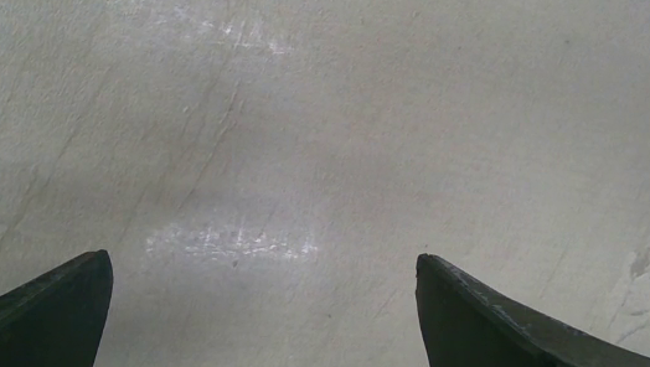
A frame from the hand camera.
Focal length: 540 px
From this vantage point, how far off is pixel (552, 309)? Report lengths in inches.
11.7 in
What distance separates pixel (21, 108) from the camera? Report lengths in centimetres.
15.7 cm
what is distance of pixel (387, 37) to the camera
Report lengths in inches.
8.2 in
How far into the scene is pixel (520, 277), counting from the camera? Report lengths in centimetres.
27.8 cm
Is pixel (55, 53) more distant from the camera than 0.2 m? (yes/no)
no
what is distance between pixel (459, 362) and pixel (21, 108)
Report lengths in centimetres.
14.2 cm
